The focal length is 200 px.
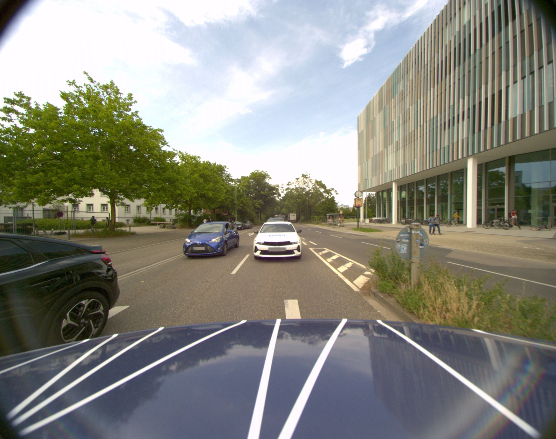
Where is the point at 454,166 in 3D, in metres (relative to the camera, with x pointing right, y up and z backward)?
(23.52, 7.33, -26.16)

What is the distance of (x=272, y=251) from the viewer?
704 centimetres

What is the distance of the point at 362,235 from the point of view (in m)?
19.8

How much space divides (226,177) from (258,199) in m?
12.1

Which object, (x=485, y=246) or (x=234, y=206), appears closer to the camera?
(x=485, y=246)

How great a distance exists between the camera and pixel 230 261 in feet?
26.1

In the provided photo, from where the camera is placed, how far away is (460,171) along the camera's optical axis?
28.7 meters

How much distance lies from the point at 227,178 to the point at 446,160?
40110 mm

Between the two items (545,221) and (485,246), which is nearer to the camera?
(485,246)

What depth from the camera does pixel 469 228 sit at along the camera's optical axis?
21.4 metres

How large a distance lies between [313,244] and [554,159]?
3319 centimetres

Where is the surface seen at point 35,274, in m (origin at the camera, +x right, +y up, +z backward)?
(-2.62, -0.57, -2.10)

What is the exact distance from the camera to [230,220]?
47.3 meters

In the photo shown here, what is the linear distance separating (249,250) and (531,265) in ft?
37.0

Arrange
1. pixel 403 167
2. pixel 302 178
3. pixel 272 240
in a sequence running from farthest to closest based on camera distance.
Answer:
pixel 302 178 > pixel 403 167 > pixel 272 240

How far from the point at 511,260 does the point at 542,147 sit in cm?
2145

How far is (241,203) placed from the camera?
36119mm

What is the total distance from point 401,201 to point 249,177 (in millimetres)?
37286

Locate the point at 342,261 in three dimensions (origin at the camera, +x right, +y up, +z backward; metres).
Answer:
(2.40, -1.50, -7.41)

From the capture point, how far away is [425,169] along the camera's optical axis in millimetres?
27909

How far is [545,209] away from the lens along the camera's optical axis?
65.2 ft

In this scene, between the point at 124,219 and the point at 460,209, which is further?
the point at 460,209

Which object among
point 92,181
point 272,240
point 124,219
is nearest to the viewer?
point 272,240
